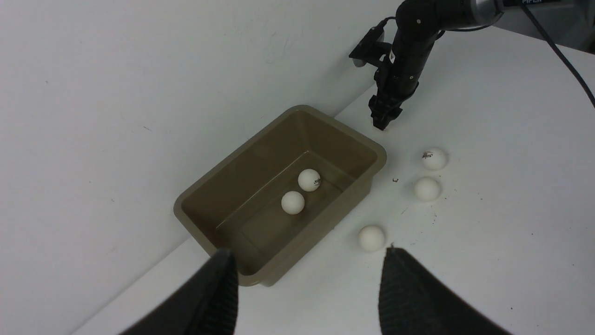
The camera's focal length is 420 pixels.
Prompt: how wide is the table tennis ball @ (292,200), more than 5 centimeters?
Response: no

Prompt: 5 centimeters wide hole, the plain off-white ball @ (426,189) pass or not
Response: yes

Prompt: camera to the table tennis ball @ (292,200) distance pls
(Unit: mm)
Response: ~699 millimeters

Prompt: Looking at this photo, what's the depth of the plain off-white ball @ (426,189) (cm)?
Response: ~65.5 centimeters

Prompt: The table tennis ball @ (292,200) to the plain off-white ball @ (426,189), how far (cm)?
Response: ~21.6 centimeters

